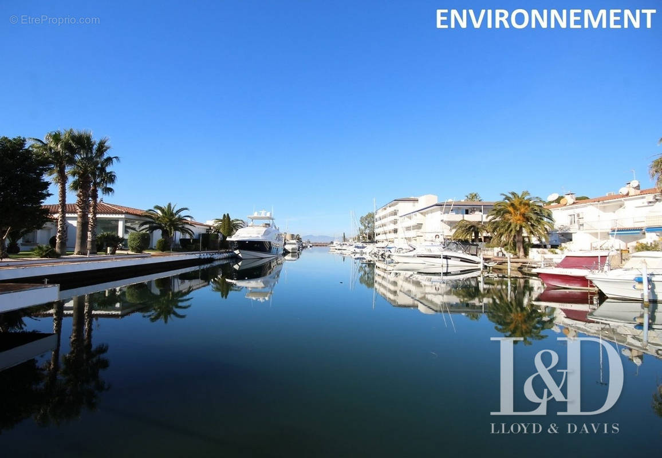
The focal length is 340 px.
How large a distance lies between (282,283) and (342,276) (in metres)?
7.40

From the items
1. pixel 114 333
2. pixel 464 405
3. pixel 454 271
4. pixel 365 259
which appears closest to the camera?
pixel 464 405

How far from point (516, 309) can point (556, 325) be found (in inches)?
118

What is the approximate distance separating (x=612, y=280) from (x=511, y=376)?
46.0ft

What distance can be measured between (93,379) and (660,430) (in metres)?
10.2

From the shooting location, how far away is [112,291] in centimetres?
1802

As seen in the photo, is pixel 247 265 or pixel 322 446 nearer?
pixel 322 446

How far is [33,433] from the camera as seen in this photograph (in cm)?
496

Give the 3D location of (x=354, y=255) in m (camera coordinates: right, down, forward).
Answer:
(5.08, 5.57, 73.12)

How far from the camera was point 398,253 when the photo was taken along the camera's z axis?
4241 centimetres

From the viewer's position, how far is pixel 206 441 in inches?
189

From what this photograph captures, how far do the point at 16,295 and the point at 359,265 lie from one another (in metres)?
37.5

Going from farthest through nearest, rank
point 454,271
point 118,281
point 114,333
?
1. point 454,271
2. point 118,281
3. point 114,333

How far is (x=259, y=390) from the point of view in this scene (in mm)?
6531

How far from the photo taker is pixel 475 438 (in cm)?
511

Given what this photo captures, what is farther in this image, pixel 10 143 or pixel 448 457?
pixel 10 143

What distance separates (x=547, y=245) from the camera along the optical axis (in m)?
42.8

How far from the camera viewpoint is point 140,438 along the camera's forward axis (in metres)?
4.85

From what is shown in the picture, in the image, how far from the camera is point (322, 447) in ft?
15.5

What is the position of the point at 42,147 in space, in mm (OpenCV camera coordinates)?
(-20285, -5690, 24016)

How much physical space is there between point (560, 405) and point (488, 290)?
53.0 feet

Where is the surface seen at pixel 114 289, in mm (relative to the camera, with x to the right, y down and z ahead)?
(-11783, 3315, 18594)
